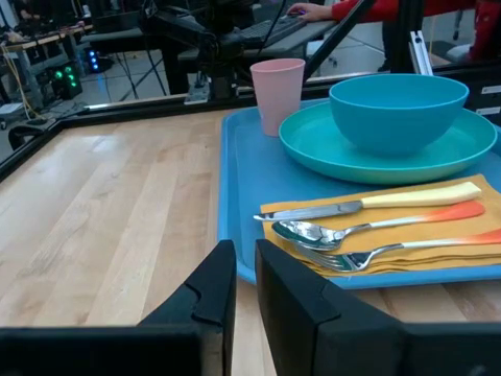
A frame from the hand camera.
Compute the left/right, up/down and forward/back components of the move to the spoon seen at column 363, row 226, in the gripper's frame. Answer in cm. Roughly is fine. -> Right: 13 cm, down: 8 cm and forward: 19 cm
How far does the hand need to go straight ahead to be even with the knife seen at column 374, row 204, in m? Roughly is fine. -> 0.22 m
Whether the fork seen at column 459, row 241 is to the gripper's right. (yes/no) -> Yes
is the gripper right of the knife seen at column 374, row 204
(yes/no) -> No
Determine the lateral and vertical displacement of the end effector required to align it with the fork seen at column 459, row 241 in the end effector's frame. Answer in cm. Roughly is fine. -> Right: 20 cm and down: 8 cm
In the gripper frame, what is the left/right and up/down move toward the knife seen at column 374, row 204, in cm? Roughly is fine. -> Right: 15 cm and down: 7 cm
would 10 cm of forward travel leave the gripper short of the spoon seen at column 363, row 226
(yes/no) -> Yes
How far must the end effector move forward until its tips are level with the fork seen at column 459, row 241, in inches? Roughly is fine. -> 6 in
